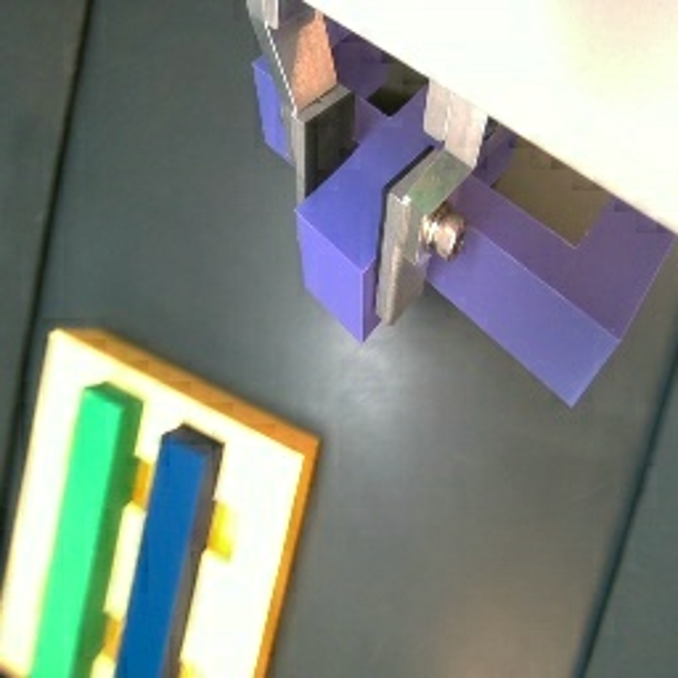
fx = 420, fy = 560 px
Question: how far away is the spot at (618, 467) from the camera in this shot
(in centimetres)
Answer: 30.0cm

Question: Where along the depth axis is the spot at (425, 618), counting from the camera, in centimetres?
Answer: 33.5cm

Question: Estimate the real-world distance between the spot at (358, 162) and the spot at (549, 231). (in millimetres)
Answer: 70mm

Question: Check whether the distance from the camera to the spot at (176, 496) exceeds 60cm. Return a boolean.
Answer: false

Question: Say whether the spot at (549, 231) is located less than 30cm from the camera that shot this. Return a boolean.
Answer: true

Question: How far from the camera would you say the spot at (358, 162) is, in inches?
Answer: 6.2in

